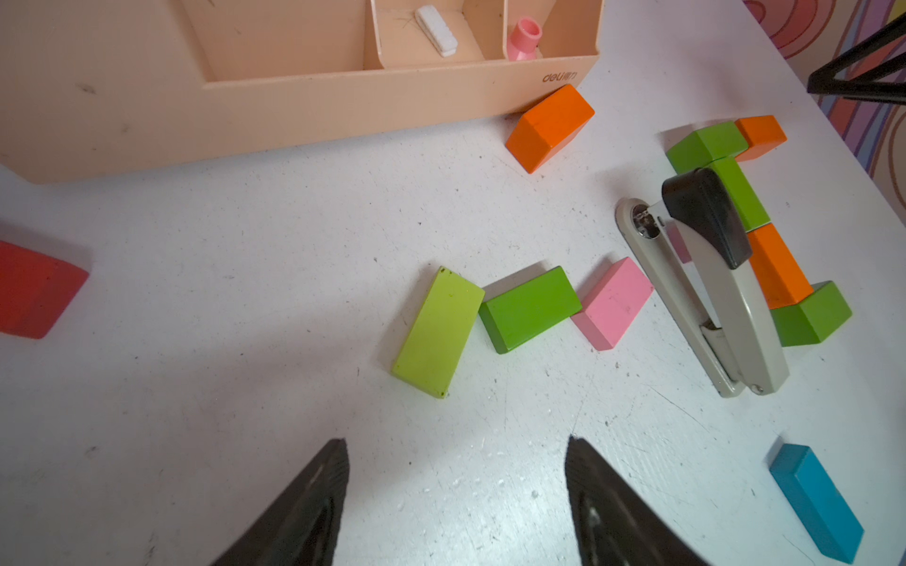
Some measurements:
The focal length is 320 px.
Before I go further, how long is the orange block near column 549, row 126? My estimate is 6.2 centimetres.
How wide must the gripper open to fit around the green brick near column 517, row 315? My estimate is 2.8 centimetres.
Any idea how wide the pink brick near column 615, row 301 is? Around 3.1 centimetres across.
How far back from the lens is the pink brick near column 615, row 301? I'd say 20.3 centimetres.
So how far away from us is the orange block near column 549, row 126 in this picture? The depth is 21.2 centimetres.
